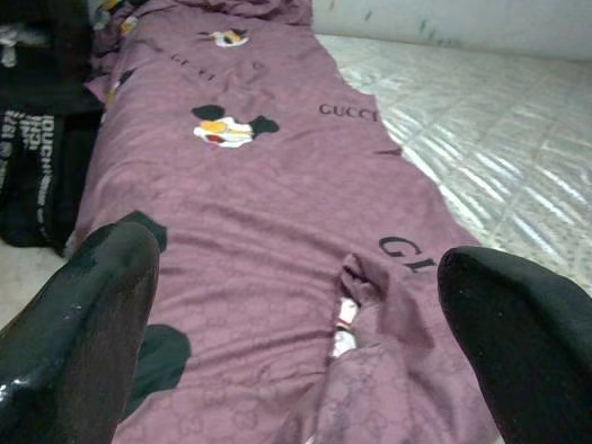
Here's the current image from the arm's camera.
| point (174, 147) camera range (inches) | 24.4 |
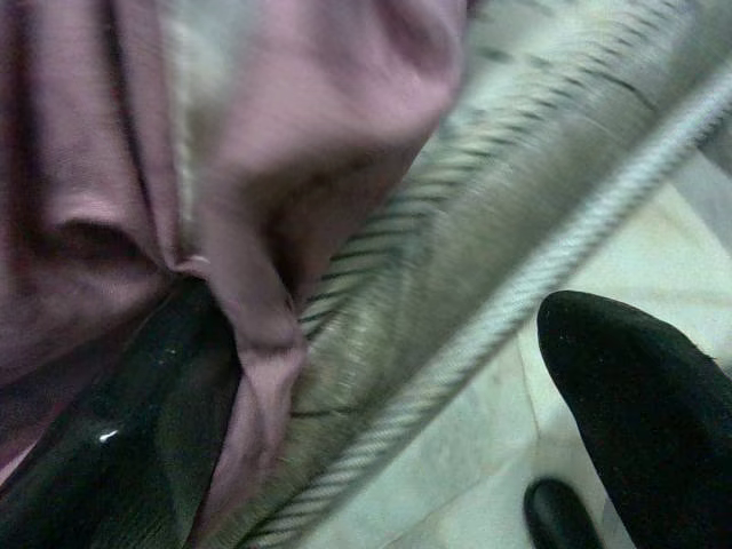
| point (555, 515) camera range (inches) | 20.4 |
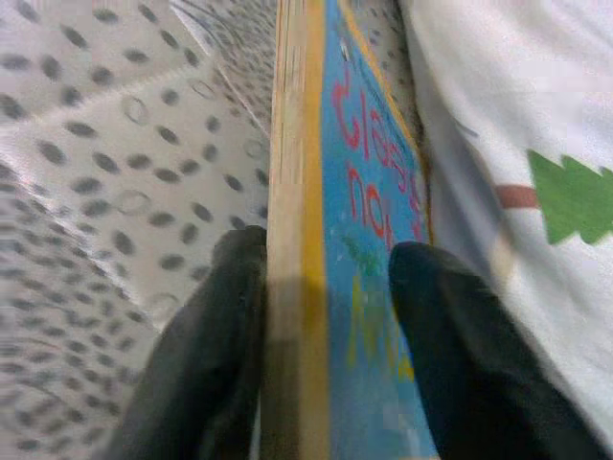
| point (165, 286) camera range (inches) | 4.8 |
